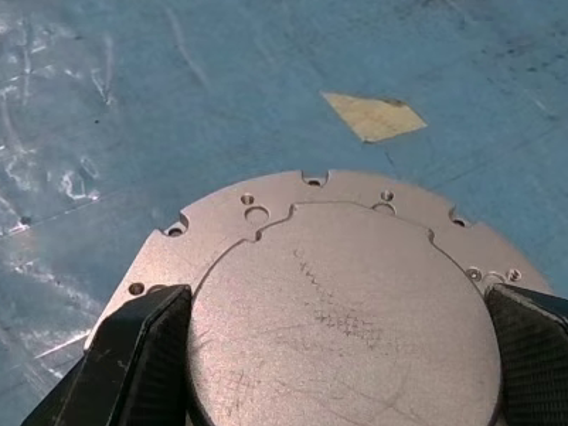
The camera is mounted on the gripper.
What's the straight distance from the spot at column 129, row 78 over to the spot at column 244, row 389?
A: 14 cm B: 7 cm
A
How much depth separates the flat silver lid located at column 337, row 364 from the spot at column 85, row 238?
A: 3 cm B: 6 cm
B
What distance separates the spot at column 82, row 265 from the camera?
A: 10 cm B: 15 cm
B
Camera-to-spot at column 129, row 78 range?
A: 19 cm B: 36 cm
A
